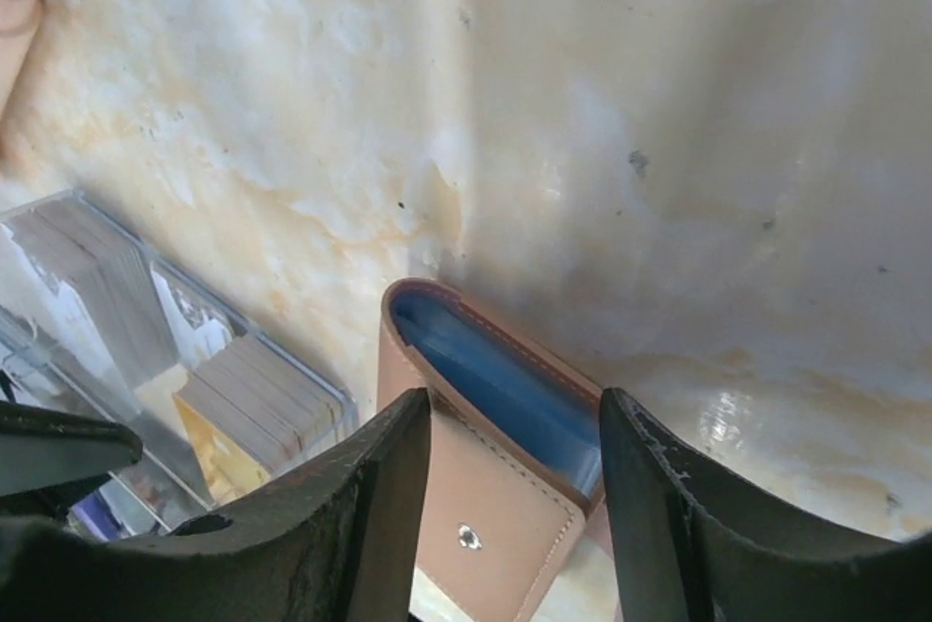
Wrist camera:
Give me the fingertip distance to the card holder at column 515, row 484.
=> Looks like 1.9 centimeters.
